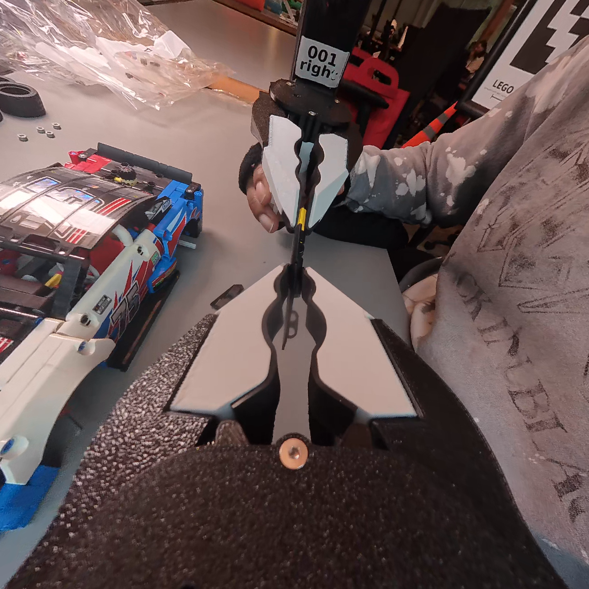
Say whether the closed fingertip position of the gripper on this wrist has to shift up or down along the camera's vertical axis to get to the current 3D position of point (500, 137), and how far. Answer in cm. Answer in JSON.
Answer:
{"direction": "up", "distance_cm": 17.2}

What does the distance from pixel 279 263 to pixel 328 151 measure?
0.132 meters

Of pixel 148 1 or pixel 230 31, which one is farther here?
pixel 230 31

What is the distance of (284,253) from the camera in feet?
0.979

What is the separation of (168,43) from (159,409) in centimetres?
67.7

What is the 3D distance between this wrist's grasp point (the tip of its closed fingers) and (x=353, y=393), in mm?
96

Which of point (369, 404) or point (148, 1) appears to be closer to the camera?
point (369, 404)

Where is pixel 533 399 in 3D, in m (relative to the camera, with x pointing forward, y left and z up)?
(0.178, -0.173, -0.076)

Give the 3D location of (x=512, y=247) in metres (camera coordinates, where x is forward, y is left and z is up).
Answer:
(0.222, -0.196, 0.042)

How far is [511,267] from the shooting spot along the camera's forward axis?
0.714 ft

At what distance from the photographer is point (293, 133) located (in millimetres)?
181

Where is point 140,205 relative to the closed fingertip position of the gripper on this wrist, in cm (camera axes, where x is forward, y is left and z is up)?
(3.4, 11.7, 5.3)

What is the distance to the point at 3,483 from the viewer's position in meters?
0.108

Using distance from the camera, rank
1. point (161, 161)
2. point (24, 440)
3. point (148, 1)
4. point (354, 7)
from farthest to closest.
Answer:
point (148, 1), point (161, 161), point (354, 7), point (24, 440)

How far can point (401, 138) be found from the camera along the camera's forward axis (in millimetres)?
2822

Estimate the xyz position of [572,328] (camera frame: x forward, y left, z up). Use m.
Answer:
(0.169, -0.190, -0.023)

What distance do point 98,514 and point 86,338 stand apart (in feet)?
0.433

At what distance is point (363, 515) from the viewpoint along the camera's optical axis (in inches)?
1.71

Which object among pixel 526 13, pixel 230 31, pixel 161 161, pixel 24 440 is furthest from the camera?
pixel 230 31

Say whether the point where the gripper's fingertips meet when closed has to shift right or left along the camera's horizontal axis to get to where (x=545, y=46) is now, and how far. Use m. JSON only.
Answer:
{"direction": "right", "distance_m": 0.450}

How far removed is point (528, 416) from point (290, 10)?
3384 millimetres

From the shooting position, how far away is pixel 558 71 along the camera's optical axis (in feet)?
0.811

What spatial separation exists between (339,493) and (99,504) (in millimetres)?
46

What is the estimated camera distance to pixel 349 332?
89mm

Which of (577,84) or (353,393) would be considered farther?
(577,84)

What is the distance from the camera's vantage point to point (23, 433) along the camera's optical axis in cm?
11.0

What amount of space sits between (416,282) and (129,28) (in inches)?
26.48
